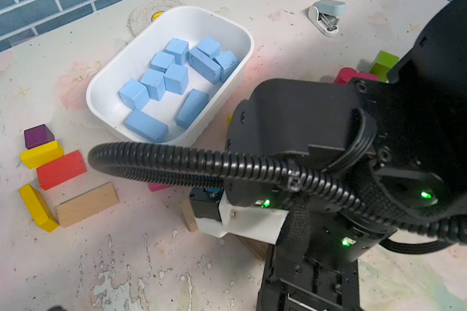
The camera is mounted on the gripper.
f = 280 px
Robot, how far are your fingertips from the blue block at pixel (141, 122)? I need it in mm. Answer in JSON. Answer: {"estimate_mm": 330}
Am I to the right of the yellow rectangular brick at pixel (40, 155), meaning I should slide left? Answer in JSON. Answer: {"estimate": true}
Along the approach direction, how far is the yellow rectangular brick at pixel (40, 155) past the fingertips? I need it in mm. Answer in JSON. Answer: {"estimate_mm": 276}
